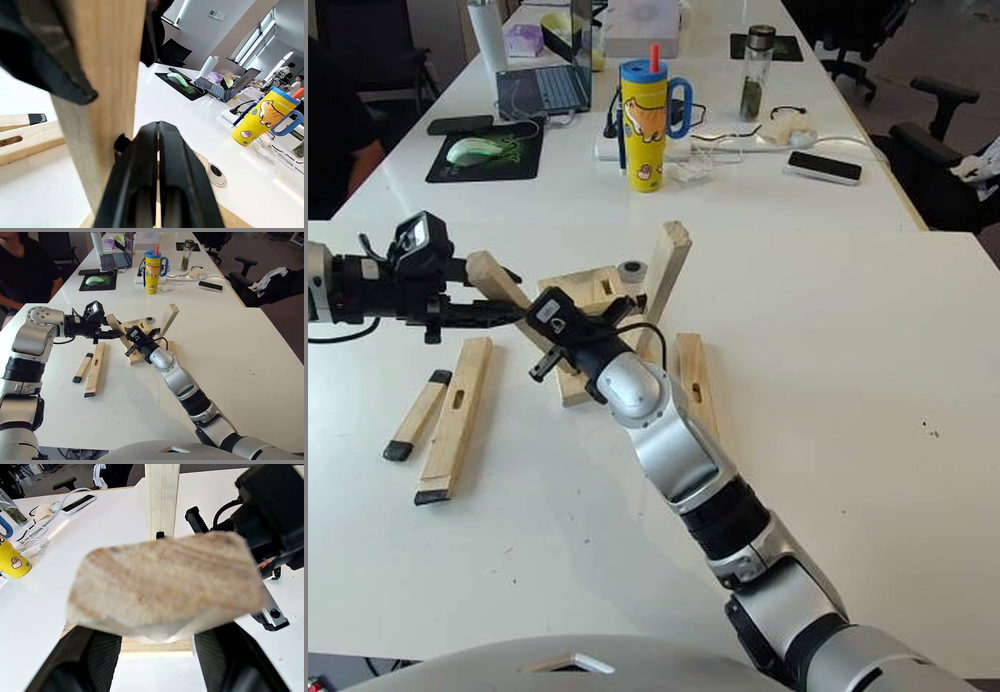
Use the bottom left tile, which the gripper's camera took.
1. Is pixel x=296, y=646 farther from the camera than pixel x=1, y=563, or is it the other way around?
The more distant is pixel x=1, y=563.
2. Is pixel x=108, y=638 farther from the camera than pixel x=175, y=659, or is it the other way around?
The more distant is pixel x=175, y=659.
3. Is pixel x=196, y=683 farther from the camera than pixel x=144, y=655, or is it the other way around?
The more distant is pixel x=144, y=655.
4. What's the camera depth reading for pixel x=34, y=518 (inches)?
It's about 24.8 inches away.
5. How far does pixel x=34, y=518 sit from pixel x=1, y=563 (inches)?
It comes to 13.1 inches.
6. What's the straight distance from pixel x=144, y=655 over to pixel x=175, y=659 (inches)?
Close to 1.9 inches.
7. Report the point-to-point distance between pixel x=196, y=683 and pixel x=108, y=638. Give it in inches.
roughly 7.1 inches
